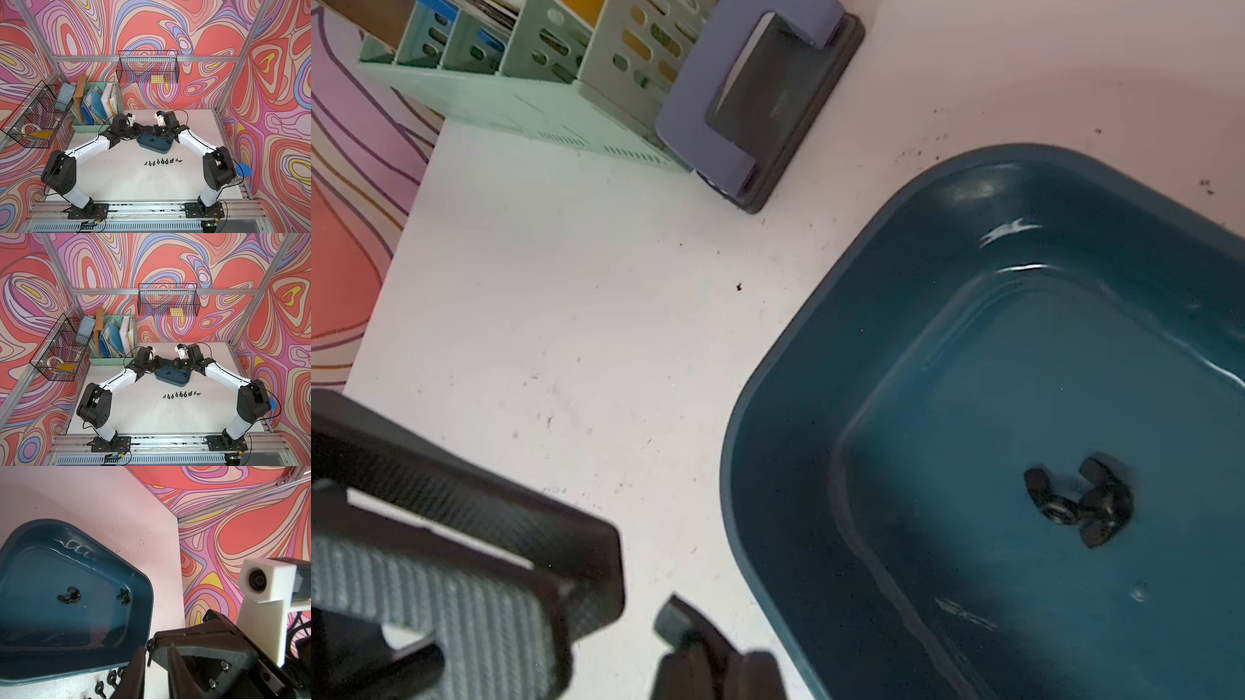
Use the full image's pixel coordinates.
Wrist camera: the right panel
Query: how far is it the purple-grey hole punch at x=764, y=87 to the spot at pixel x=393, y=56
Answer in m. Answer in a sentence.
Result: Going straight from the purple-grey hole punch at x=764, y=87 to the spot at pixel x=393, y=56 covers 0.358 metres.
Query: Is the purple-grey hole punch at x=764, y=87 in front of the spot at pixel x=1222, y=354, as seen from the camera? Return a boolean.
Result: False
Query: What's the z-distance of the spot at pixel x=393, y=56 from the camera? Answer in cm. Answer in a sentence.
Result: From where the picture was taken, the spot at pixel x=393, y=56 is about 49.7 centimetres away.
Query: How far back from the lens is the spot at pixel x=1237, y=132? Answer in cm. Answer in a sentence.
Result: The estimated depth of the spot at pixel x=1237, y=132 from the camera is 23.6 centimetres.
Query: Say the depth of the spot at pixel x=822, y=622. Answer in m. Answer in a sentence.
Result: Relative to the camera, the spot at pixel x=822, y=622 sits at a depth of 0.225 metres.
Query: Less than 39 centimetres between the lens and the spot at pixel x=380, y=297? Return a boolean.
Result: False
